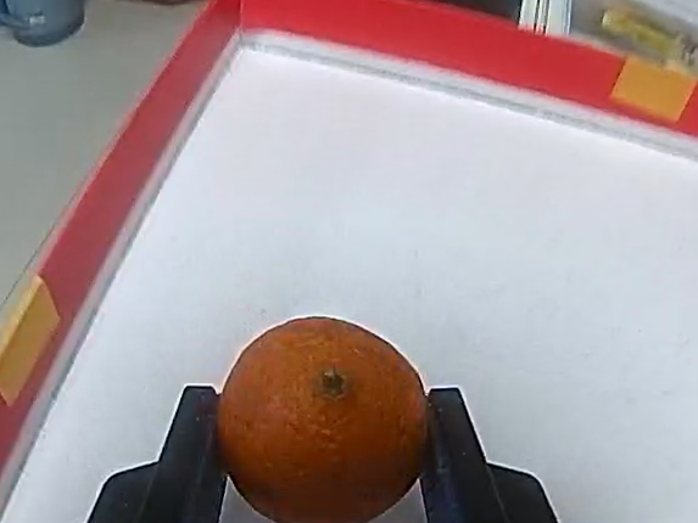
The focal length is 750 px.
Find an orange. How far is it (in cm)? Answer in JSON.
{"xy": [319, 420], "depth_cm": 10.3}
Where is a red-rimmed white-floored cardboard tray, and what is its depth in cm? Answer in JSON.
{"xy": [645, 265], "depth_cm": 19.5}
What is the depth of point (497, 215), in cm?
20.2
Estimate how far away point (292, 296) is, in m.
0.181
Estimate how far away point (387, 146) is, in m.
0.215
